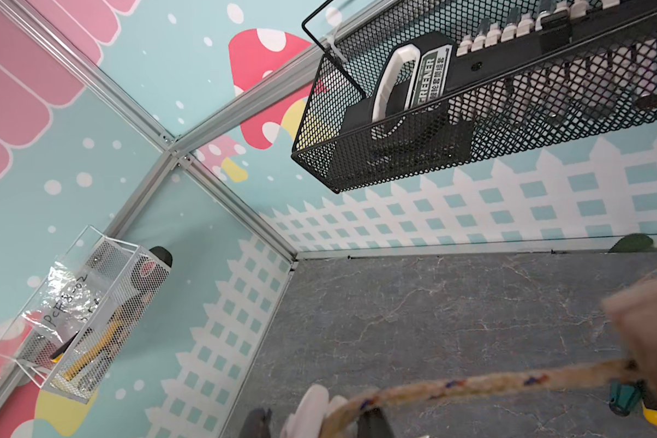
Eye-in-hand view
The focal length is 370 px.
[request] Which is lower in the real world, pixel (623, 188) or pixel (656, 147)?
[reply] pixel (623, 188)
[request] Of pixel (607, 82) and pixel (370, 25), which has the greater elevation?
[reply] pixel (370, 25)
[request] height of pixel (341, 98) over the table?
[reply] 37.6 centimeters
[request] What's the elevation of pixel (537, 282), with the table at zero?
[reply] 0.0 centimeters
